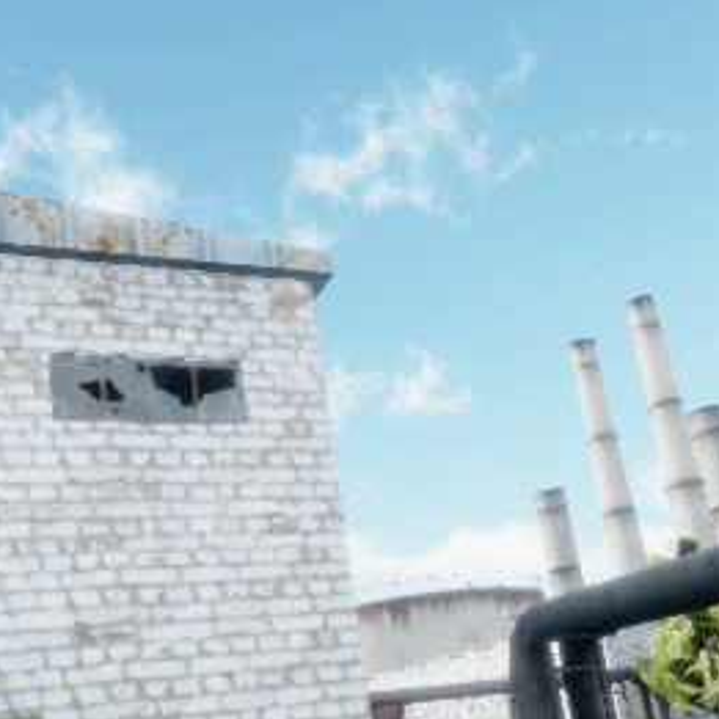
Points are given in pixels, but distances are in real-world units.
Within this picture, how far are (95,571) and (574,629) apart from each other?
23.3 feet

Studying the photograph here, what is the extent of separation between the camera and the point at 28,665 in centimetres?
1055

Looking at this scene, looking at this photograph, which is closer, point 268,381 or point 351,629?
point 351,629

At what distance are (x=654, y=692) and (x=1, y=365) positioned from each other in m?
35.6

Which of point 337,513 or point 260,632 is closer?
point 260,632

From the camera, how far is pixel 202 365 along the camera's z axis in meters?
13.5

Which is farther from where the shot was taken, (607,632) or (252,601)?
(607,632)

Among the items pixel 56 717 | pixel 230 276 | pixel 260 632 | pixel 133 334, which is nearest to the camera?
pixel 56 717

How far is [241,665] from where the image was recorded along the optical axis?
460 inches

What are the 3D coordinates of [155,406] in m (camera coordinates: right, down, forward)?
(-4.21, 1.06, 17.86)

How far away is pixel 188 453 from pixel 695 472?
57.9 m

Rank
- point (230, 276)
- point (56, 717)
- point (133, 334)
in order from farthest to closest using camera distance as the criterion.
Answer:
point (230, 276) > point (133, 334) > point (56, 717)

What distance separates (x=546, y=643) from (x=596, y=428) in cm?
6061

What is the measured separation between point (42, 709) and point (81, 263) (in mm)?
6572

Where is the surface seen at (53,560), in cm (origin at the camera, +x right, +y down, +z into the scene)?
(-412, 273, 1127)

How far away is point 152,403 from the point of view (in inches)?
703

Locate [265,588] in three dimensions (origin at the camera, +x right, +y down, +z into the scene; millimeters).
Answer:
(-1377, 3363, 12346)

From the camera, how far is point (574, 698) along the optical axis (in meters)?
14.1

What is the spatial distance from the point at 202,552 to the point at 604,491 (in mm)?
62325

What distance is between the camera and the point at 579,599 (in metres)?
12.7

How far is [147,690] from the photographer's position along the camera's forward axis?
11.0 meters

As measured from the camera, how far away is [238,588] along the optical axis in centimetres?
1217

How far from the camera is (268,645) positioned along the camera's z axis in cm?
1198
